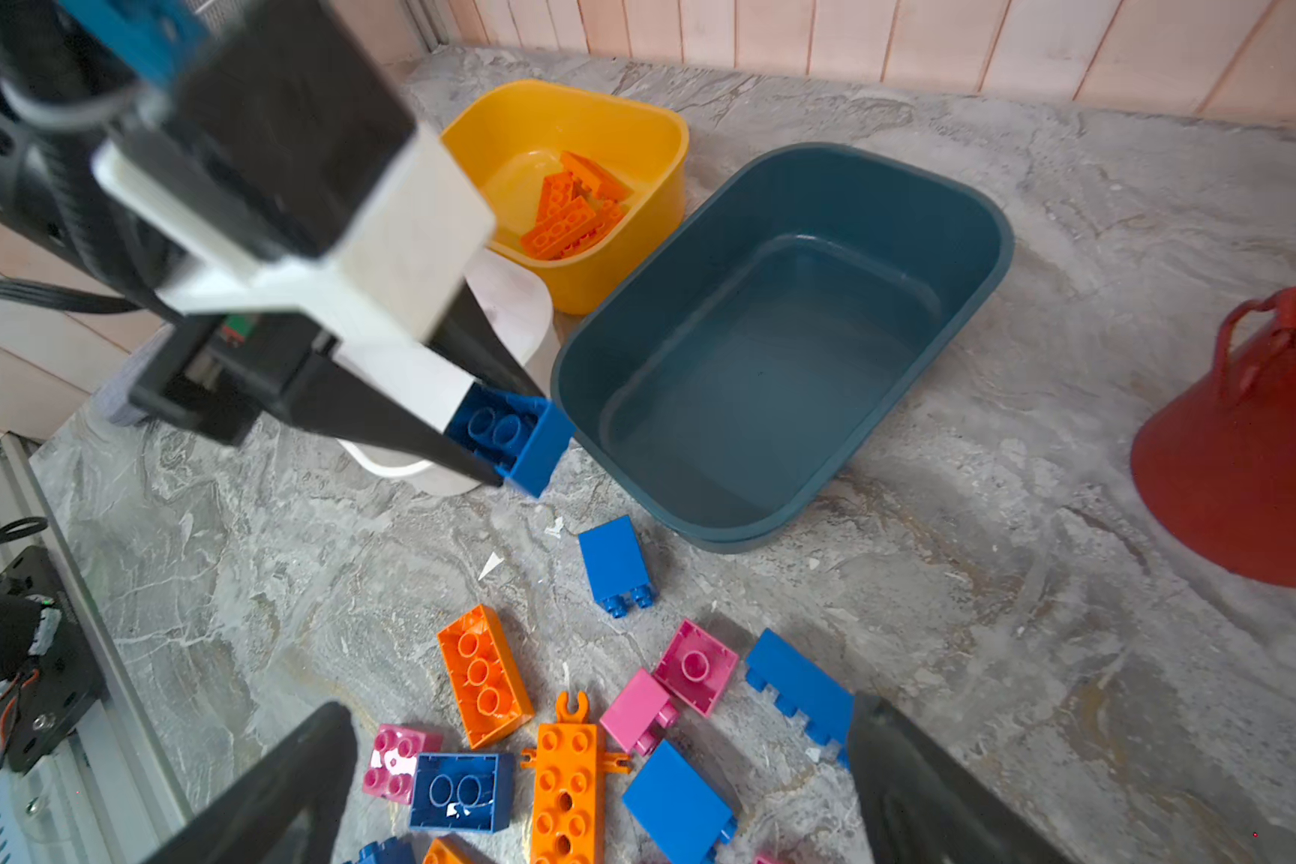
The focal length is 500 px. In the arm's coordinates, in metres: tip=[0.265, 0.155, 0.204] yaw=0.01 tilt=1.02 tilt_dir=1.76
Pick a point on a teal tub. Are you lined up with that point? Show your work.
Teal tub: pixel (1000, 226)
Spot straight below the gripper: (696, 745)
Gap right in the picture ≈ 0.188 m
Gap up in the picture ≈ 0.213 m
Picture right, in the arm's axes = (cos(yaw), sin(yaw)) = (cos(0.01), sin(0.01)) = (1.000, 0.010)
Picture up, in the arm's axes = (-sin(yaw), cos(yaw)) = (-0.010, 1.000)
Move = gap right · picture right + gap up · picture up = 0.188 · (1.000, 0.010) + 0.213 · (-0.010, 1.000) = (0.186, 0.215) m
New position = tip + move = (0.265, 0.155) + (0.186, 0.215) = (0.451, 0.370) m
Distance to move = √(0.186² + 0.215²) = 0.284 m
Lined up (within 0.02 m)? 0.284 ≥ 0.02, so no
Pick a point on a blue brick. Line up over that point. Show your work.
Blue brick: pixel (532, 448)
Spot straight below the gripper: (696, 745)
Gap right in the picture ≈ -0.033 m
Gap up in the picture ≈ 0.085 m
Picture right, in the arm's axes = (cos(yaw), sin(yaw)) = (cos(0.01), sin(0.01)) = (1.000, 0.010)
Picture up, in the arm's axes = (-sin(yaw), cos(yaw)) = (-0.010, 1.000)
Move = gap right · picture right + gap up · picture up = -0.033 · (1.000, 0.010) + 0.085 · (-0.010, 1.000) = (-0.034, 0.085) m
New position = tip + move = (0.265, 0.155) + (-0.034, 0.085) = (0.231, 0.240) m
Distance to move = √((-0.034)² + 0.085²) = 0.092 m
Lined up before the move (within 0.02 m)? 0.092 ≥ 0.02, so no
